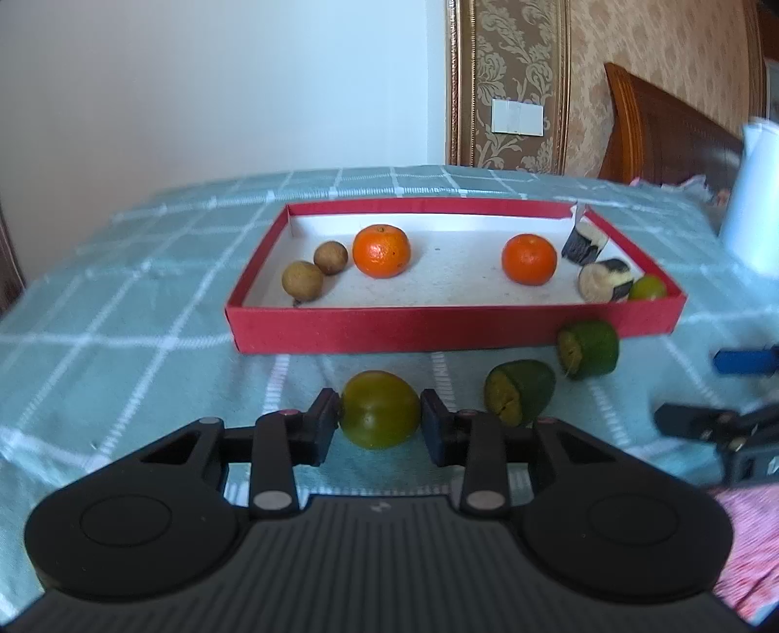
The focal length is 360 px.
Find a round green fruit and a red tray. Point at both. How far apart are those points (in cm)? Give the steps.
Round green fruit: pixel (380, 414), depth ≈ 14.0 cm
Red tray: pixel (438, 326), depth ≈ 19.7 cm
Difference in the image plane ≈ 4.5 cm
Depth difference = 19.7 - 14.0 = 5.7 cm
Total distance = √(difference in the image plane² + depth difference²) = √(4.5² + 5.7²) = 7.3 cm
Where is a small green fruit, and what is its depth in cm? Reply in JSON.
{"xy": [646, 288], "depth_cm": 21.6}
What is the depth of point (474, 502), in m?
0.06
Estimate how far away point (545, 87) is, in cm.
79.2
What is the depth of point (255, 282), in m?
0.24
